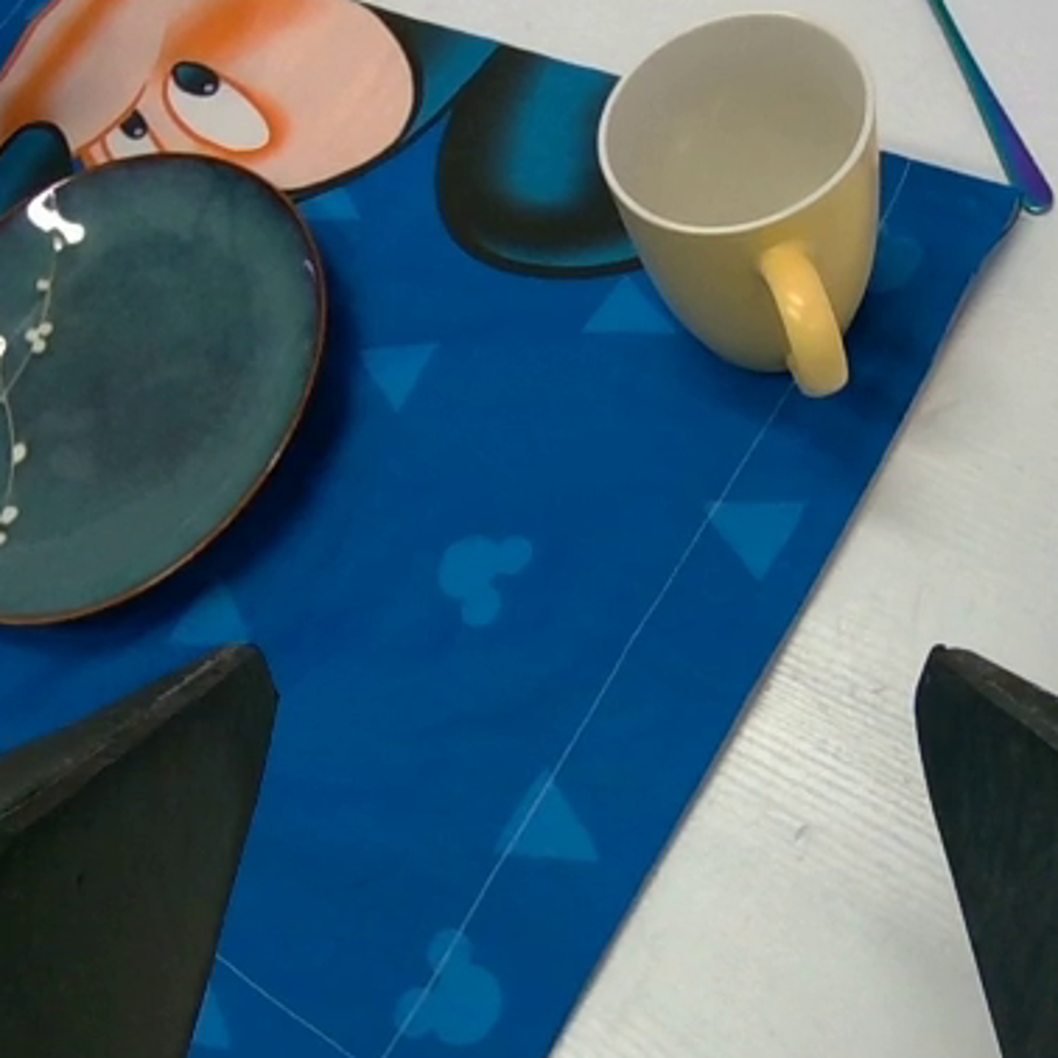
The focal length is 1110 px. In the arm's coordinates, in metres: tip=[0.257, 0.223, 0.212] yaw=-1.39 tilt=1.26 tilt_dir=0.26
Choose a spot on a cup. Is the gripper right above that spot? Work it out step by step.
Cup: pixel (737, 141)
Going straight down, the gripper lands at: (773, 839)
Error right in the image: about 0.010 m (measured parallel to the ground, though from here the point appears left of the landing spot)
Error up in the image: about 0.213 m
Image right, in the arm's axes = (cos(yaw), sin(yaw)) = (cos(-1.39), sin(-1.39)) = (0.180, -0.984)
Image up, in the arm's axes = (-sin(yaw), cos(yaw)) = (0.984, 0.180)
Move = error right * image right + error up * image up = 0.010 * (0.180, -0.984) + 0.213 * (0.984, 0.180) = (0.211, 0.028) m
Goal = tip + move = (0.257, 0.223) + (0.211, 0.028) = (0.468, 0.251) m
Length of the move = sqrt(0.211^2 + 0.028^2) = 0.213 m
Lined up (within 0.02 m)? 0.213 >= 0.02, so no
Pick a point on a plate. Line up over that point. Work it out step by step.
Plate: pixel (96, 390)
Going straight down, the gripper lands at: (773, 839)
Error right in the image: about -0.272 m
Error up in the image: about 0.191 m
Image right, in the arm's axes = (cos(yaw), sin(yaw)) = (cos(-1.39), sin(-1.39)) = (0.180, -0.984)
Image up, in the arm's axes = (-sin(yaw), cos(yaw)) = (0.984, 0.180)
Move = error right * image right + error up * image up = -0.272 * (0.180, -0.984) + 0.191 * (0.984, 0.180) = (0.139, 0.302) m
Goal = tip + move = (0.257, 0.223) + (0.139, 0.302) = (0.396, 0.525) m
Length of the move = sqrt(0.139^2 + 0.302^2) = 0.332 m
Already lined up (within 0.02 m)? 0.332 >= 0.02, so no
